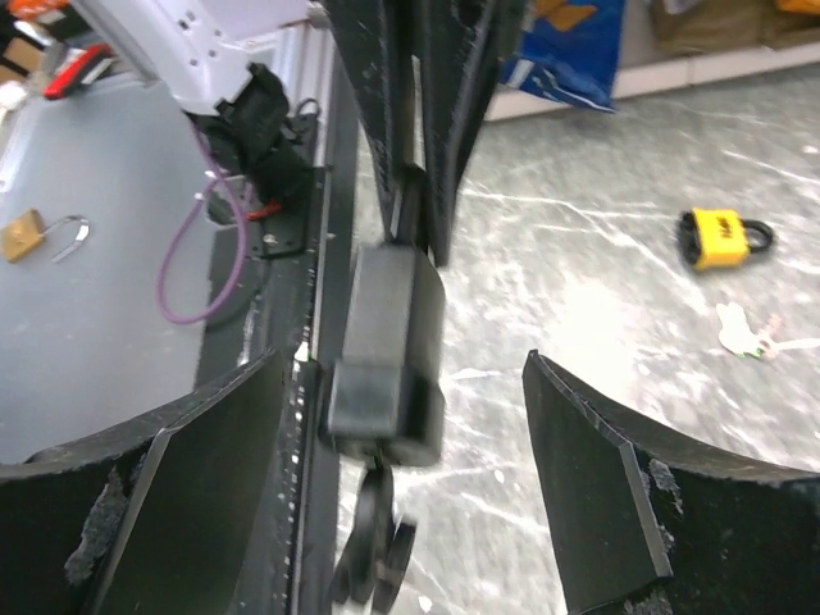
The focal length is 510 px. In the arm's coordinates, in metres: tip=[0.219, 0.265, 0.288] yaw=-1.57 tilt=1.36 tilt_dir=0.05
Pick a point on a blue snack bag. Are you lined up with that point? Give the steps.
Blue snack bag: at (565, 63)
Spot straight below the gripper: (401, 367)
Offset right in the picture ≈ 0.094 m
Offset up in the picture ≈ 0.364 m
Picture right, in the arm's axes = (cos(yaw), sin(yaw)) = (cos(-1.57), sin(-1.57)) = (0.001, -1.000)
Picture up, in the arm's axes = (-sin(yaw), cos(yaw)) = (1.000, 0.001)
Move = offset right * picture right + offset up * picture up = 0.094 * (0.001, -1.000) + 0.364 * (1.000, 0.001) = (0.364, -0.094) m
New position = tip + move = (0.219, 0.265) + (0.364, -0.094) = (0.583, 0.171) m
Length of the move = sqrt(0.364^2 + (-0.094)^2) = 0.376 m
Lined up (within 0.02 m)? 0.376 >= 0.02, so no
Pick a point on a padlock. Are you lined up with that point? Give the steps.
Padlock: at (713, 236)
Spot straight below the gripper: (401, 367)
Offset right in the picture ≈ 0.186 m
Offset up in the picture ≈ 0.183 m
Picture right, in the arm's axes = (cos(yaw), sin(yaw)) = (cos(-1.57), sin(-1.57)) = (0.001, -1.000)
Picture up, in the arm's axes = (-sin(yaw), cos(yaw)) = (1.000, 0.001)
Move = offset right * picture right + offset up * picture up = 0.186 * (0.001, -1.000) + 0.183 * (1.000, 0.001) = (0.183, -0.186) m
New position = tip + move = (0.219, 0.265) + (0.183, -0.186) = (0.402, 0.079) m
Length of the move = sqrt(0.183^2 + (-0.186)^2) = 0.261 m
Lined up (within 0.02 m)? 0.261 >= 0.02, so no
